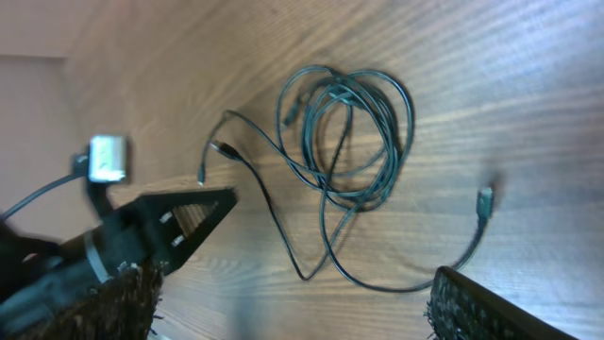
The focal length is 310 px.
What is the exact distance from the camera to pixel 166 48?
503mm

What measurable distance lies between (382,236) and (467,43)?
19.8 centimetres

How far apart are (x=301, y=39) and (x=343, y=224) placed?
0.214 meters

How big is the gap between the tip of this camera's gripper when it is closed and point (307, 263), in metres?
0.332

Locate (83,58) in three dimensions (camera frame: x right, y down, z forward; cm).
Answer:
(-52.7, -27.0, 74.1)

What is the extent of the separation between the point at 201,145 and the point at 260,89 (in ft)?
0.565

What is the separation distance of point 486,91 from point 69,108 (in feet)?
3.356

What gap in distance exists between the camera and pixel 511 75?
0.742 feet

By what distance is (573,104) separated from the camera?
0.209 m

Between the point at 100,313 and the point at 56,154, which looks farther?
the point at 56,154

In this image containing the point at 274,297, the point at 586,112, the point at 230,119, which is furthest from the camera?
the point at 274,297

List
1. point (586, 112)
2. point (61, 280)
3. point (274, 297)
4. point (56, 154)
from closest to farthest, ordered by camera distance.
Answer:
point (586, 112) → point (61, 280) → point (274, 297) → point (56, 154)

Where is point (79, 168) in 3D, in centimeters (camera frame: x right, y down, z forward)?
(-18.5, 0.0, 25.5)

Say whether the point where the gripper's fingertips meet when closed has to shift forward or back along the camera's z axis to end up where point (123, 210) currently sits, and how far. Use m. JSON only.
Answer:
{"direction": "forward", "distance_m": 0.142}

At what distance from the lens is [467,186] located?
26.4 cm

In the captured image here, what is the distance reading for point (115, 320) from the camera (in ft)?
0.245

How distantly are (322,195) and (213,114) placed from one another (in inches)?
8.57

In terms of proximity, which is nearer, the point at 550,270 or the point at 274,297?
the point at 550,270

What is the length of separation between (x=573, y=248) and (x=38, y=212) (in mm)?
1032

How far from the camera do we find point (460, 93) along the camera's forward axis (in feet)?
0.823

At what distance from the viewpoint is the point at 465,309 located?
0.246 ft

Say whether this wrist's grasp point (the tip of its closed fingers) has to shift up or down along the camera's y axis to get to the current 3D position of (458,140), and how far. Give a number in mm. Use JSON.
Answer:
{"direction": "up", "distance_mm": 59}

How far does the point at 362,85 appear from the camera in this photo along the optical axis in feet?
0.993

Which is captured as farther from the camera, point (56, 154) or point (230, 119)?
point (56, 154)

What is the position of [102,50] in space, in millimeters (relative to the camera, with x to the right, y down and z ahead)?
(-431, -258, 664)

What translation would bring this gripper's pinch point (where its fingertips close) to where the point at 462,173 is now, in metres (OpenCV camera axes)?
(0.142, -0.031, 0.169)

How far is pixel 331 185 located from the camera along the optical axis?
0.357m
